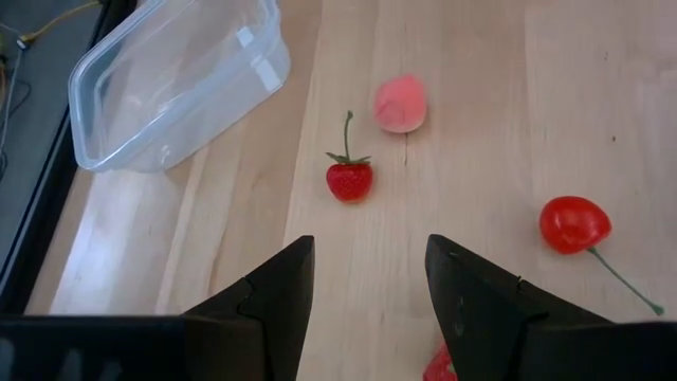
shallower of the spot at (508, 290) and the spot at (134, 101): spot at (508, 290)
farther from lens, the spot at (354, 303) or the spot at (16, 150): spot at (16, 150)
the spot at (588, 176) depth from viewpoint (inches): 6.5
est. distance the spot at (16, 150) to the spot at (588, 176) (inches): 19.9
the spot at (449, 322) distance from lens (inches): 3.5
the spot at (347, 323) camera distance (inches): 7.2
